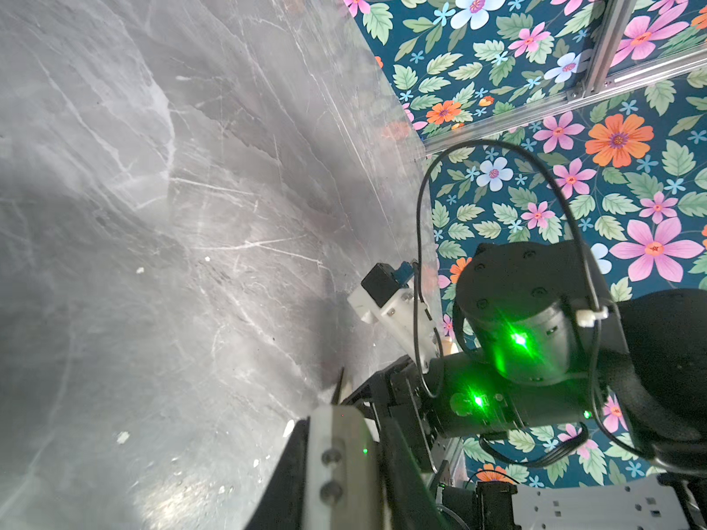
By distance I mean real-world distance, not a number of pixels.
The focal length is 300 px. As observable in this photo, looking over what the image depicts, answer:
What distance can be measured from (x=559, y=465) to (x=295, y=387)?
0.764 metres

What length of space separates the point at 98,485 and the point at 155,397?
1.43 inches

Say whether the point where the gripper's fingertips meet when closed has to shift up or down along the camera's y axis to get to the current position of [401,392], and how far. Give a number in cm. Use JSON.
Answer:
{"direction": "down", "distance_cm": 3.4}

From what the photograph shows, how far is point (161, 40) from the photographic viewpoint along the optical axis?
0.178 meters

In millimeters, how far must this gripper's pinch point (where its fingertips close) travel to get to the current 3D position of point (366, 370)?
275

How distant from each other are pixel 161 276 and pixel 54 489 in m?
0.090

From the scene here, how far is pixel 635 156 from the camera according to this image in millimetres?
682

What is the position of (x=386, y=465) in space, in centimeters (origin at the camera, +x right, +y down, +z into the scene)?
(0.8, 4.8, 7.6)

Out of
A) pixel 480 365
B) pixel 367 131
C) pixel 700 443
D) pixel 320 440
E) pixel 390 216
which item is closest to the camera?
pixel 320 440

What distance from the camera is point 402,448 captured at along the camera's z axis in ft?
0.261

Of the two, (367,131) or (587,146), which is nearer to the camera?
(367,131)

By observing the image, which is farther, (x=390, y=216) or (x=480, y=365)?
(x=390, y=216)

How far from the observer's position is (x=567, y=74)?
0.688m

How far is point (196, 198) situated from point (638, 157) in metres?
0.911

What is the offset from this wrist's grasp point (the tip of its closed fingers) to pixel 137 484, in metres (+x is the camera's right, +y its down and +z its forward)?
(-0.100, 0.045, 0.044)

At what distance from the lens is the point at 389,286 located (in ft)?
0.842

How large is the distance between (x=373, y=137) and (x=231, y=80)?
29.6 cm

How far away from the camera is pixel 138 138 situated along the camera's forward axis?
0.518ft

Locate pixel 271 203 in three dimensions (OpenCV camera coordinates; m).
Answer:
(-0.069, -0.047, 0.245)

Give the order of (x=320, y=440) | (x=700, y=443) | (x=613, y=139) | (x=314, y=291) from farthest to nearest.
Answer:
1. (x=613, y=139)
2. (x=314, y=291)
3. (x=700, y=443)
4. (x=320, y=440)

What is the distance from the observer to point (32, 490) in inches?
4.24

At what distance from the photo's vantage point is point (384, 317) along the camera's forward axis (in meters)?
0.258

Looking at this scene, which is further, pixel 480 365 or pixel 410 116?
pixel 410 116

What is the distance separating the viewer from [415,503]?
2.42 inches

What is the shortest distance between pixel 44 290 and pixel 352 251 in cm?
27.9

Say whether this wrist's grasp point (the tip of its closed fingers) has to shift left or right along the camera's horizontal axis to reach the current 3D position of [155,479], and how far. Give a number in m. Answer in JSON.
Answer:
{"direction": "left", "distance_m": 0.096}

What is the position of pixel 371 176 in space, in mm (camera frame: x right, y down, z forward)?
(27, -126, 457)
